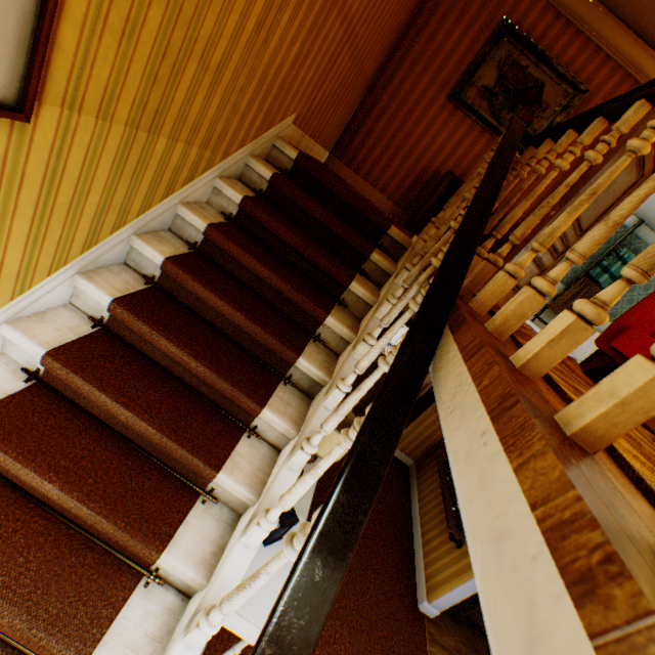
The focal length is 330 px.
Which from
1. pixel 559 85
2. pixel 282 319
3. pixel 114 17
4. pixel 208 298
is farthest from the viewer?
pixel 559 85

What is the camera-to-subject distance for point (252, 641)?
2.07 metres

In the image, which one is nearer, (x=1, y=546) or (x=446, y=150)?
(x=1, y=546)

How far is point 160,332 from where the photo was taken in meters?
1.91

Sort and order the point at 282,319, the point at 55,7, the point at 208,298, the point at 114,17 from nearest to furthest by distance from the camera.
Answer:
the point at 55,7, the point at 114,17, the point at 208,298, the point at 282,319

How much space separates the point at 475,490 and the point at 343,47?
3.73 meters

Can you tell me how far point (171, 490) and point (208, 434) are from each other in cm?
33

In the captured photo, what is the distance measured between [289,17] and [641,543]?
285 centimetres

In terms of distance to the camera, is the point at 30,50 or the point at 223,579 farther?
the point at 223,579

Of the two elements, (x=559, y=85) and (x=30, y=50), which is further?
(x=559, y=85)

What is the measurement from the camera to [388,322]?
217 centimetres

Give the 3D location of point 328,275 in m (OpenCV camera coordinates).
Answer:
(0.00, -0.42, 2.67)

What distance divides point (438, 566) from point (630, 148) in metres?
5.07

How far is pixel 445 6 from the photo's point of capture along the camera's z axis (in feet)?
13.5

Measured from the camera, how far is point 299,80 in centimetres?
269

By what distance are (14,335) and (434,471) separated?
6016mm

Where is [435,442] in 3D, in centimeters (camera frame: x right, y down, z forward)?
(210, 224, 636)

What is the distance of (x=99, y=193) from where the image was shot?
1662mm

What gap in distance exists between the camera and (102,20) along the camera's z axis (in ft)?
3.84

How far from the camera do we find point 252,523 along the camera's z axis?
5.39ft

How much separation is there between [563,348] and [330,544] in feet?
2.99

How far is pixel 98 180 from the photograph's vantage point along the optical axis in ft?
5.26

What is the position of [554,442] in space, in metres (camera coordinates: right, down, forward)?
(0.44, 0.23, 0.64)
